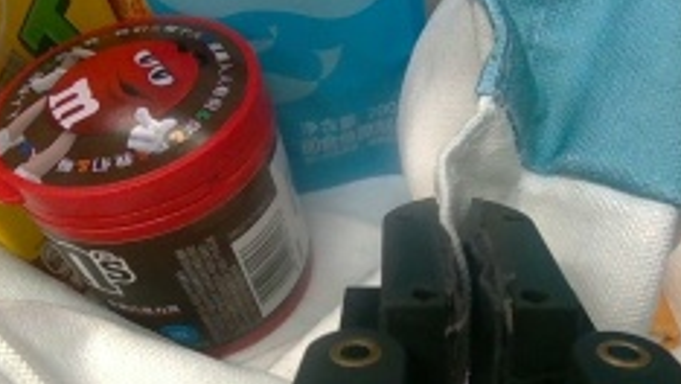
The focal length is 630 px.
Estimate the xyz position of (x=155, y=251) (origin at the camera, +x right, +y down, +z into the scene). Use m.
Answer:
(-0.041, 0.013, 0.143)

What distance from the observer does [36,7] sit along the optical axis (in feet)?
0.545

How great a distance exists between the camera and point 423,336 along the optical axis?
0.077 m

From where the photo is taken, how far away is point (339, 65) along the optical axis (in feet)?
0.591

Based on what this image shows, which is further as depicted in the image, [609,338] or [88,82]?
[88,82]

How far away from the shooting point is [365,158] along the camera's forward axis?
21.3 cm

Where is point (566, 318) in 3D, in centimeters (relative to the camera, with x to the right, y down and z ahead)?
(2.7, 1.5, 7.4)

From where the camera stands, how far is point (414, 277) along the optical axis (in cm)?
8.4

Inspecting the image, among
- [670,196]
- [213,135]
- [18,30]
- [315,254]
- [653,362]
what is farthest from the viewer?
[315,254]

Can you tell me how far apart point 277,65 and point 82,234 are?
0.070m

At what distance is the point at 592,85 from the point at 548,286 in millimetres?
70

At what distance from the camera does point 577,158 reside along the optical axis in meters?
0.119

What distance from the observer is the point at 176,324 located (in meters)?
0.162

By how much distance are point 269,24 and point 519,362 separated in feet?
0.396

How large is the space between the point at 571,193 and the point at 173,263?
89 mm

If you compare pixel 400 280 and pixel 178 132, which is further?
pixel 178 132

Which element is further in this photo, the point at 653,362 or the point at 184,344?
the point at 184,344

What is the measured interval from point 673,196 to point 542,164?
0.026 metres

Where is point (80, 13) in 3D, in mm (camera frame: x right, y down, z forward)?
(-69, -47, 176)

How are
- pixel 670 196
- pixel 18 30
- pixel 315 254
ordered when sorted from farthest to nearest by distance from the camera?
pixel 315 254, pixel 18 30, pixel 670 196

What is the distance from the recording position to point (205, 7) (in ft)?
0.556

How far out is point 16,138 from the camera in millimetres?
145

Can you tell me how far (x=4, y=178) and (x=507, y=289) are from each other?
0.111 meters
